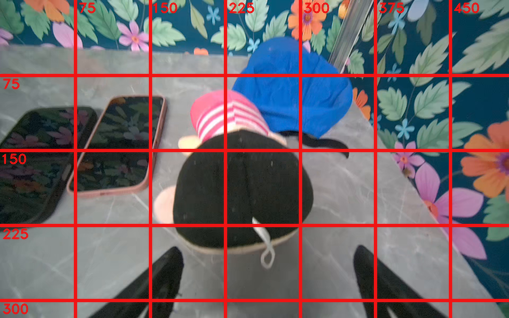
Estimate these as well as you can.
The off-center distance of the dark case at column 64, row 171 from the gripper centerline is 8.3 inches to the left.
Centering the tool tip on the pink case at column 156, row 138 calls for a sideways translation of 5.4 inches to the left.
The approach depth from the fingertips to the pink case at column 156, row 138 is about 6.1 inches.
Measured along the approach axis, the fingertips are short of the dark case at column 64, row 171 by 4.0 inches.
